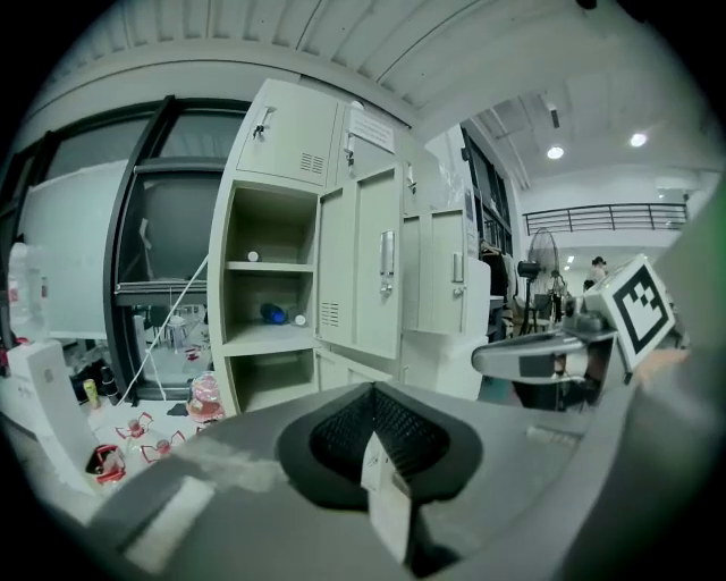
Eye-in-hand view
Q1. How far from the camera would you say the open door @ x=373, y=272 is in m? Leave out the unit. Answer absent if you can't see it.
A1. 0.369

